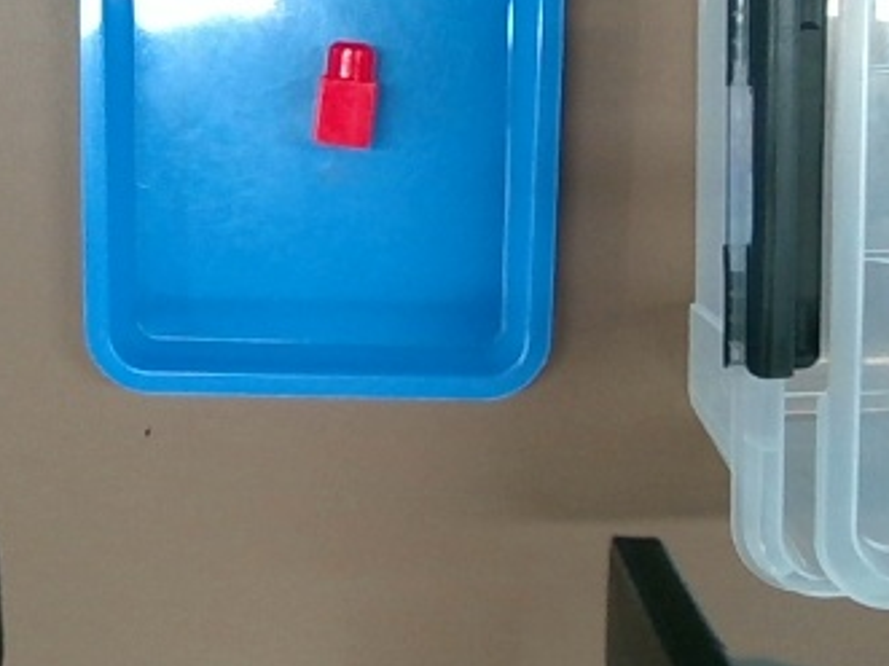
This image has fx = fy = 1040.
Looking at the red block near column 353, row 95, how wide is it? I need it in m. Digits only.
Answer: 0.035
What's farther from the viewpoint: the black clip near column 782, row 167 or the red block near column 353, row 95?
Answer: red block
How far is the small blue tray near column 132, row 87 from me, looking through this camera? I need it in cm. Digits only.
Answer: 59.7
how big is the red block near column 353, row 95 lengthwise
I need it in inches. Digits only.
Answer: 2.3
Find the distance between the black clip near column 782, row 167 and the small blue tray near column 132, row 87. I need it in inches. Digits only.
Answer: 13.9
